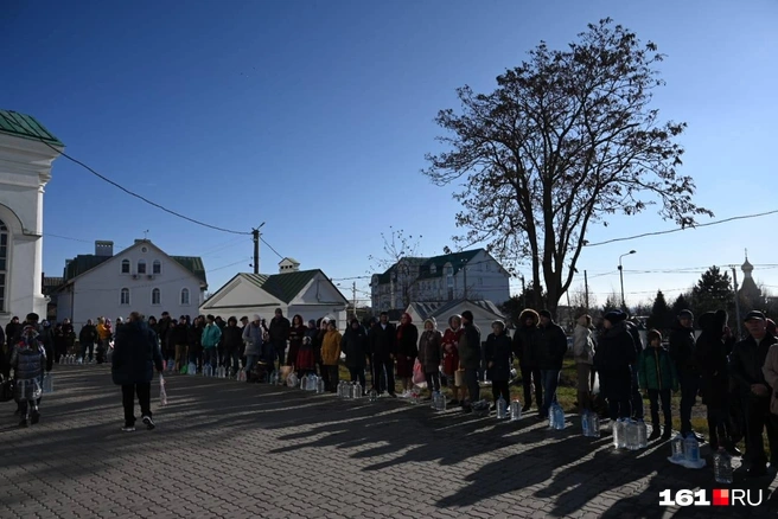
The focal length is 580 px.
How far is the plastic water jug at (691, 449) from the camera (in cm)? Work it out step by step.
Opposite edges: (691, 433), (694, 465)
Physical size ≈ 38.6 cm
Size in pixels = √((694 - 691)² + (465 - 433)²) = 32 px
Distance = focal length · physical size / size in pixels = 580 · 38.6 / 32 = 699.6 cm
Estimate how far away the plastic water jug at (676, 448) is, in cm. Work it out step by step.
Opposite edges: (679, 433), (676, 463)
Physical size ≈ 37.8 cm
Size in pixels = √((679 - 676)² + (463 - 433)²) = 30 px
Distance = focal length · physical size / size in pixels = 580 · 37.8 / 30 = 730.8 cm
